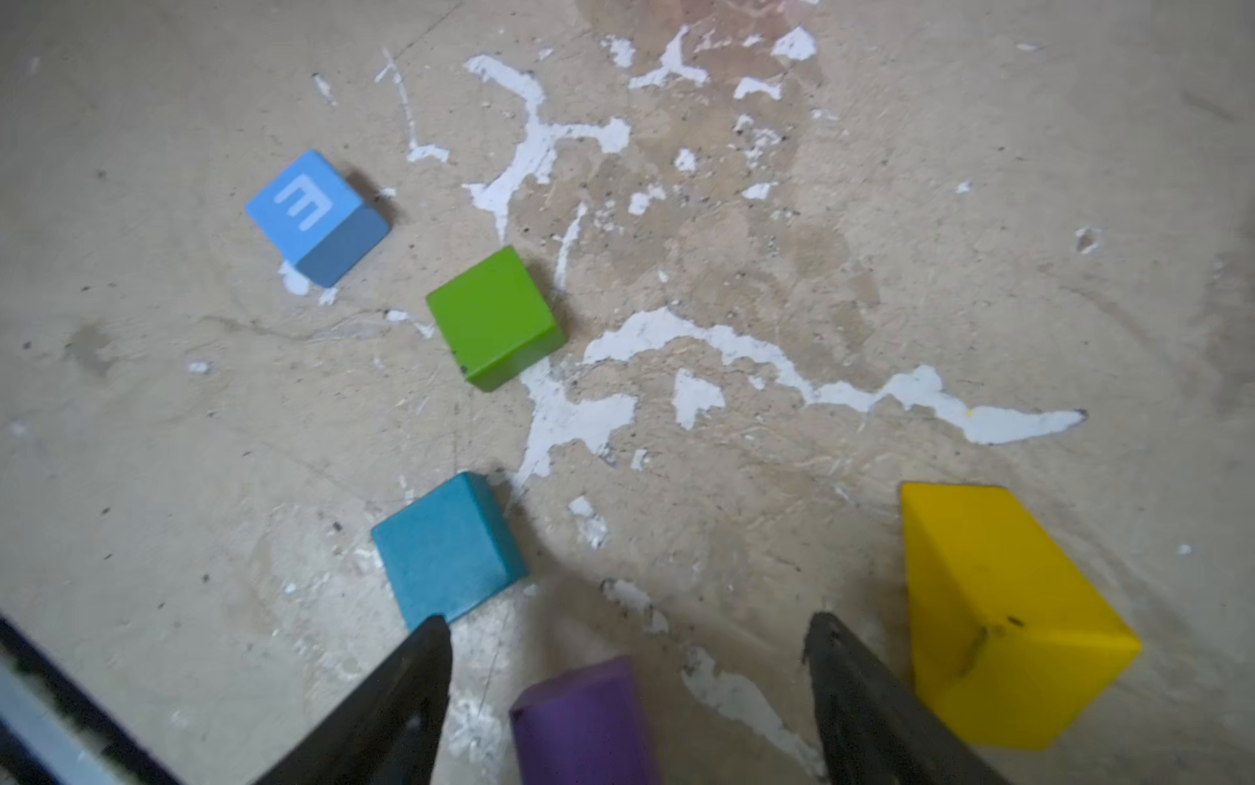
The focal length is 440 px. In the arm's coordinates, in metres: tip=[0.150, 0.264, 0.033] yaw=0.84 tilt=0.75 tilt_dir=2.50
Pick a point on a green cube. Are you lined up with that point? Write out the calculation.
Green cube: at (494, 318)
Where the gripper would land if it went straight down: (629, 615)
Error right in the image ≈ -0.037 m
Error up in the image ≈ 0.076 m
Image right, in the arm's axes = (cos(yaw), sin(yaw)) = (cos(0.84), sin(0.84)) = (0.667, 0.745)
Image up, in the arm's axes = (-sin(yaw), cos(yaw)) = (-0.745, 0.667)
Move = error right × image right + error up × image up = -0.037 × (0.667, 0.745) + 0.076 × (-0.745, 0.667) = (-0.081, 0.023) m
New position = tip + move = (0.150, 0.264) + (-0.081, 0.023) = (0.069, 0.287) m
Distance to move = √((-0.081)² + 0.023²) = 0.084 m
Lined up (within 0.02 m)? 0.084 ≥ 0.02, so no
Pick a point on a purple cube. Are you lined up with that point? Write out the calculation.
Purple cube: at (580, 720)
Where the gripper would land if it went straight down: (629, 615)
Error right in the image ≈ -0.011 m
Error up in the image ≈ -0.018 m
Image right, in the arm's axes = (cos(yaw), sin(yaw)) = (cos(0.84), sin(0.84)) = (0.667, 0.745)
Image up, in the arm's axes = (-sin(yaw), cos(yaw)) = (-0.745, 0.667)
Move = error right × image right + error up × image up = -0.011 × (0.667, 0.745) + (-0.018) × (-0.745, 0.667) = (0.006, -0.020) m
New position = tip + move = (0.150, 0.264) + (0.006, -0.020) = (0.156, 0.244) m
Distance to move = √(0.006² + (-0.020)²) = 0.021 m
Lined up (within 0.02 m)? 0.021 ≥ 0.02, so no
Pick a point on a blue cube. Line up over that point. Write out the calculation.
Blue cube: at (316, 218)
Where the gripper would land if it went straight down: (629, 615)
Error right in the image ≈ -0.097 m
Error up in the image ≈ 0.110 m
Image right, in the arm's axes = (cos(yaw), sin(yaw)) = (cos(0.84), sin(0.84)) = (0.667, 0.745)
Image up, in the arm's axes = (-sin(yaw), cos(yaw)) = (-0.745, 0.667)
Move = error right × image right + error up × image up = -0.097 × (0.667, 0.745) + 0.110 × (-0.745, 0.667) = (-0.147, 0.001) m
New position = tip + move = (0.150, 0.264) + (-0.147, 0.001) = (0.003, 0.265) m
Distance to move = √((-0.147)² + 0.001²) = 0.147 m
Already lined up (within 0.02 m)? 0.147 ≥ 0.02, so no
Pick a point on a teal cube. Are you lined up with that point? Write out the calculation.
Teal cube: at (448, 550)
Where the gripper would land if it went straight down: (629, 615)
Error right in the image ≈ -0.046 m
Error up in the image ≈ 0.017 m
Image right, in the arm's axes = (cos(yaw), sin(yaw)) = (cos(0.84), sin(0.84)) = (0.667, 0.745)
Image up, in the arm's axes = (-sin(yaw), cos(yaw)) = (-0.745, 0.667)
Move = error right × image right + error up × image up = -0.046 × (0.667, 0.745) + 0.017 × (-0.745, 0.667) = (-0.043, -0.023) m
New position = tip + move = (0.150, 0.264) + (-0.043, -0.023) = (0.107, 0.241) m
Distance to move = √((-0.043)² + (-0.023)²) = 0.049 m
Lined up (within 0.02 m)? 0.049 ≥ 0.02, so no
